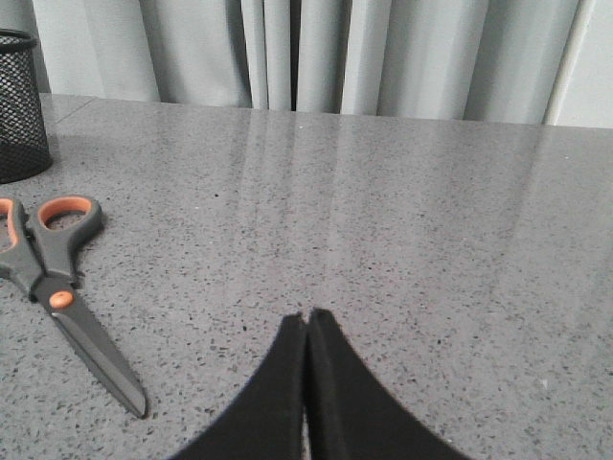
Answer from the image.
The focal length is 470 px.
The distance from the gripper fingertips to the bin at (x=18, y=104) is what? Round it. Say it as you would aloud.
Thirty-three centimetres
